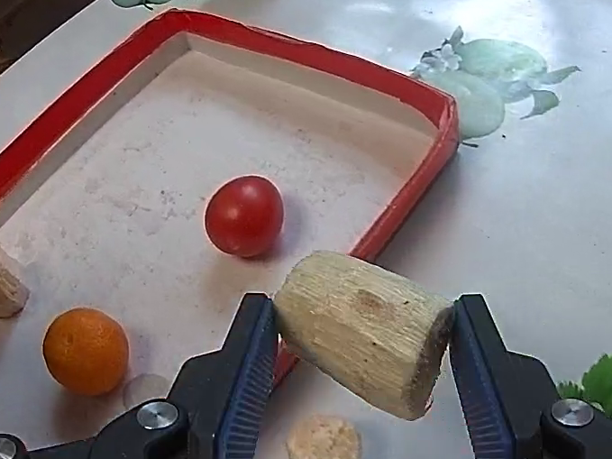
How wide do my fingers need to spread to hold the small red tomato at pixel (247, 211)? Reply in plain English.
From the image, the width of the small red tomato at pixel (247, 211) is estimated at 1.2 inches.

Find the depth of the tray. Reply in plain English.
Looking through the camera, the tray is about 10.5 inches away.

